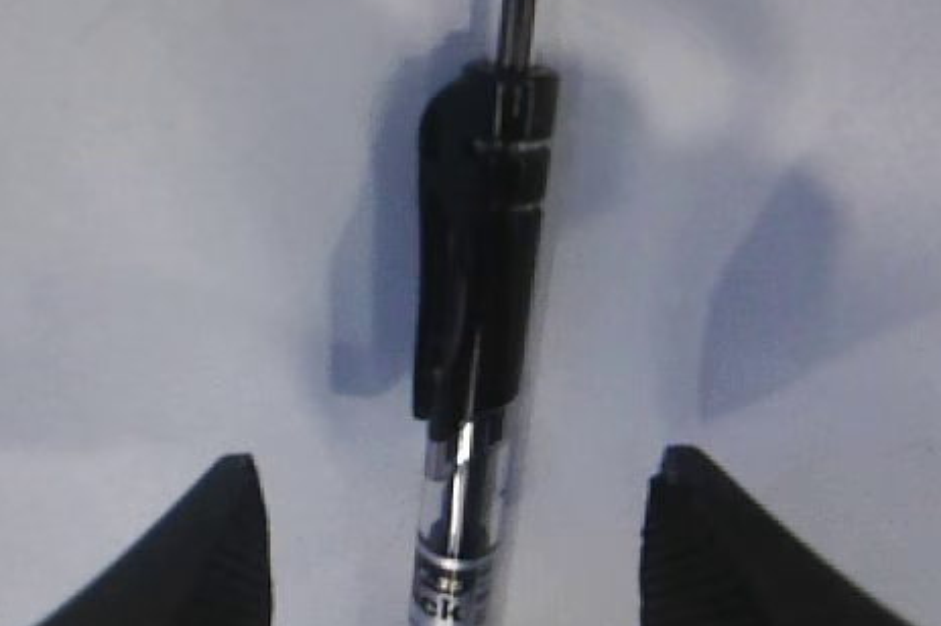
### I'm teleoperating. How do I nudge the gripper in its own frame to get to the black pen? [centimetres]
0.5 cm right / 4.1 cm up / 1.0 cm forward

